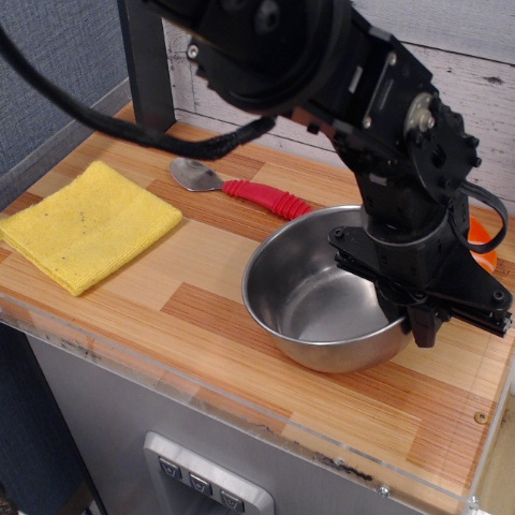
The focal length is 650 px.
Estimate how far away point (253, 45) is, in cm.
17.0
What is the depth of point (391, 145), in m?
0.236
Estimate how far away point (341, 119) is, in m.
0.223
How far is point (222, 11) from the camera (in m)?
0.157
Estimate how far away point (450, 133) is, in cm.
25.4
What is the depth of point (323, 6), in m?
0.173
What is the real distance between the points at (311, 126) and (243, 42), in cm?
7.5
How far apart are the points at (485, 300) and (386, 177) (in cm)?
8.8
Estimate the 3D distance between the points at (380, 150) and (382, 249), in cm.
9.2
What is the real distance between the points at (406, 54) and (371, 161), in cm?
6.1
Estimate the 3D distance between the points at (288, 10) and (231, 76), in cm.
2.6
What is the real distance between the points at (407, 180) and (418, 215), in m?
0.025
